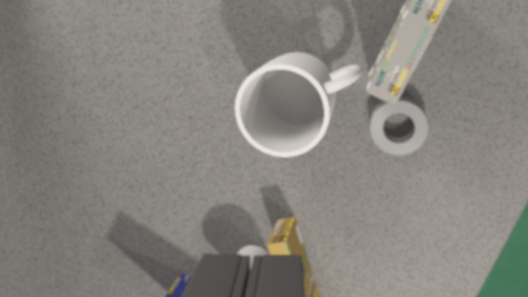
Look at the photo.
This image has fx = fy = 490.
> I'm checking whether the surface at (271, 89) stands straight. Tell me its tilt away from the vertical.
89 deg
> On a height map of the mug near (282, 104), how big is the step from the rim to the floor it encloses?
0.08 m
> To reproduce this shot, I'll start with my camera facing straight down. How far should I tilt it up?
24 deg
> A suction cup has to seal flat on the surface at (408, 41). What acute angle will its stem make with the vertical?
0 deg
